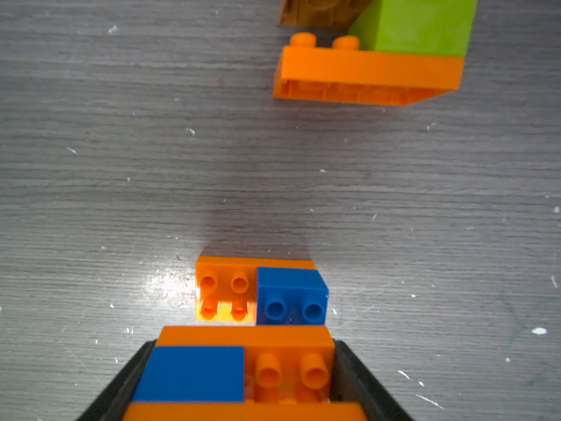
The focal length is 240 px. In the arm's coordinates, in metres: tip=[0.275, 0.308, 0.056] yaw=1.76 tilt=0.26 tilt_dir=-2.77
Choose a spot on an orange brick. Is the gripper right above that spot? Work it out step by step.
Orange brick: pixel (344, 74)
Going straight down, the gripper lands at: (252, 352)
Gap right in the picture ≈ 0.032 m
Gap up in the picture ≈ 0.097 m
Picture right, in the arm's axes = (cos(yaw), sin(yaw)) = (cos(1.76), sin(1.76)) = (-0.188, 0.982)
Picture up, in the arm's axes = (-sin(yaw), cos(yaw)) = (-0.982, -0.188)
Move = gap right × picture right + gap up × picture up = 0.032 × (-0.188, 0.982) + 0.097 × (-0.982, -0.188) = (-0.101, 0.013) m
Goal = tip + move = (0.275, 0.308) + (-0.101, 0.013) = (0.174, 0.321) m
Distance to move = √((-0.101)² + 0.013²) = 0.102 m
Lined up (within 0.02 m)? 0.102 ≥ 0.02, so no
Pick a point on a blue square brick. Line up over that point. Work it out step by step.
Blue square brick: pixel (187, 374)
Going straight down, the gripper lands at: (252, 352)
Gap right in the picture ≈ -0.019 m
Gap up in the picture ≈ 0.010 m (measured in the arm's xy plane; from this camera angle, the point appears below the landing spot)
Picture right, in the arm's axes = (cos(yaw), sin(yaw)) = (cos(1.76), sin(1.76)) = (-0.188, 0.982)
Picture up, in the arm's axes = (-sin(yaw), cos(yaw)) = (-0.982, -0.188)
Move = gap right × picture right + gap up × picture up = -0.019 × (-0.188, 0.982) + 0.010 × (-0.982, -0.188) = (-0.006, -0.021) m
Goal = tip + move = (0.275, 0.308) + (-0.006, -0.021) = (0.269, 0.287) m
Distance to move = √((-0.006)² + (-0.021)²) = 0.022 m
Lined up already (within 0.02 m)? 0.022 ≥ 0.02, so no
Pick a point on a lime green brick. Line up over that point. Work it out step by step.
Lime green brick: pixel (425, 26)
Going straight down, the gripper lands at: (252, 352)
Gap right in the picture ≈ 0.057 m
Gap up in the picture ≈ 0.110 m
Picture right, in the arm's axes = (cos(yaw), sin(yaw)) = (cos(1.76), sin(1.76)) = (-0.188, 0.982)
Picture up, in the arm's axes = (-sin(yaw), cos(yaw)) = (-0.982, -0.188)
Move = gap right × picture right + gap up × picture up = 0.057 × (-0.188, 0.982) + 0.110 × (-0.982, -0.188) = (-0.119, 0.035) m
Goal = tip + move = (0.275, 0.308) + (-0.119, 0.035) = (0.156, 0.343) m
Distance to move = √((-0.119)² + 0.035²) = 0.124 m
Lined up already (within 0.02 m)? 0.124 ≥ 0.02, so no
